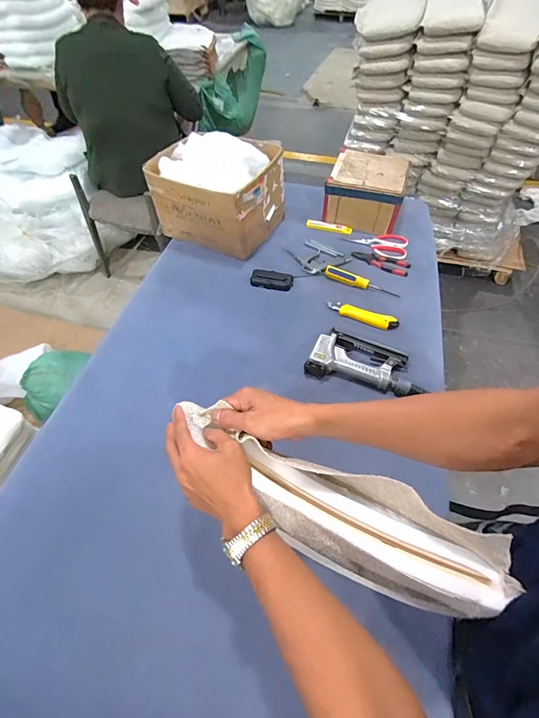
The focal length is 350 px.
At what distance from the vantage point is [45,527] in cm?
63.7

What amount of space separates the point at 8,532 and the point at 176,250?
0.757m

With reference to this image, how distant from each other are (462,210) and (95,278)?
203.2 cm

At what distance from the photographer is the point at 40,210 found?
202.5 centimetres

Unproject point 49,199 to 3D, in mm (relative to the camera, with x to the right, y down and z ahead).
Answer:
(-1236, -902, 1969)

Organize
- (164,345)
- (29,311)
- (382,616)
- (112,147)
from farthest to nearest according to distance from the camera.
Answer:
1. (29,311)
2. (112,147)
3. (164,345)
4. (382,616)

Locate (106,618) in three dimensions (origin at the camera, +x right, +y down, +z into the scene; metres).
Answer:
(-0.279, 0.444, 0.604)

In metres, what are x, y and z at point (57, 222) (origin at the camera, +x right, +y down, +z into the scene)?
(-1.215, -0.788, 2.005)

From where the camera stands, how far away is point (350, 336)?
2.588 ft

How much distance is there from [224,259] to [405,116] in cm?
123.0

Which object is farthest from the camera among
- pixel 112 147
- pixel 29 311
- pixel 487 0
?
pixel 29 311

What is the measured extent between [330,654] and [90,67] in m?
2.031

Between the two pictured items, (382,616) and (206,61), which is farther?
(206,61)

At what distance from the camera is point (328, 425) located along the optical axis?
0.409m

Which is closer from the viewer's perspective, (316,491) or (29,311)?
(316,491)

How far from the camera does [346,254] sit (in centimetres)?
98.8

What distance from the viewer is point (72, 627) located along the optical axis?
0.583 meters

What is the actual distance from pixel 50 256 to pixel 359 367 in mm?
1885

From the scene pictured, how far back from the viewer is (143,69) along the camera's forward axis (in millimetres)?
1506

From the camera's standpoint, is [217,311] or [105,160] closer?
[217,311]

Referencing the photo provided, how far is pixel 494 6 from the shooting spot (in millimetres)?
1275

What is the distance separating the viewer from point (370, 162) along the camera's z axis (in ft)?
3.369

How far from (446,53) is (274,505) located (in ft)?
5.877
